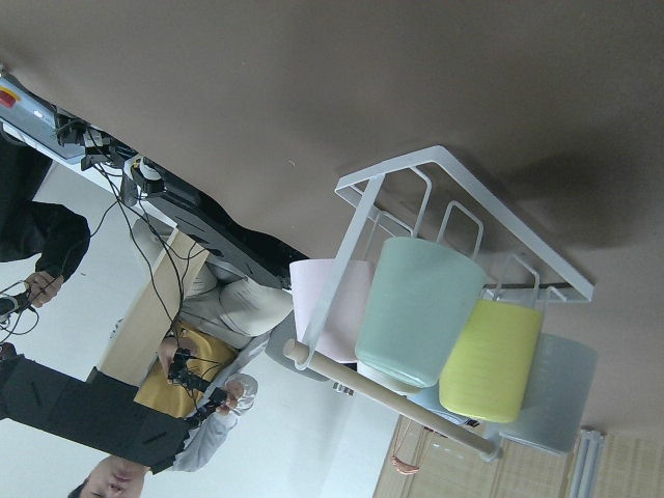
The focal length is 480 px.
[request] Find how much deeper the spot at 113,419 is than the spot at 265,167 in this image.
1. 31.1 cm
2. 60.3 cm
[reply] 2.
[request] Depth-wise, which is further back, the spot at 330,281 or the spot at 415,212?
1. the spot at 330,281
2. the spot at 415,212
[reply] 2.
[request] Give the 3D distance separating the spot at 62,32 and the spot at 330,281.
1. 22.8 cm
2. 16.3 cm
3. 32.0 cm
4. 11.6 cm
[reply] 3.
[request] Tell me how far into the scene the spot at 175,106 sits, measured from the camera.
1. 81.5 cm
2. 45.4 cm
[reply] 2.
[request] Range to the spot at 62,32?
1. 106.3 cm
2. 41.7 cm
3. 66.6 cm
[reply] 2.
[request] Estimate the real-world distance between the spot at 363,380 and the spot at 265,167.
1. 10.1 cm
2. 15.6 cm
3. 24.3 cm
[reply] 3.
